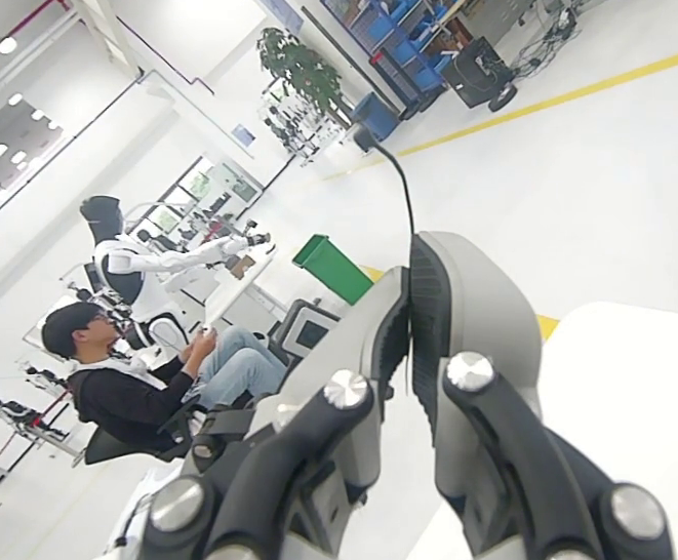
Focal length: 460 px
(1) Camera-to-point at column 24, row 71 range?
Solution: 645 cm.
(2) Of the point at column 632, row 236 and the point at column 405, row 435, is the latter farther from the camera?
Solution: Yep.
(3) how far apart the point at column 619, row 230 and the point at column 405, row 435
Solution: 110 cm.
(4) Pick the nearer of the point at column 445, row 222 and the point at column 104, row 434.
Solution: The point at column 104, row 434.
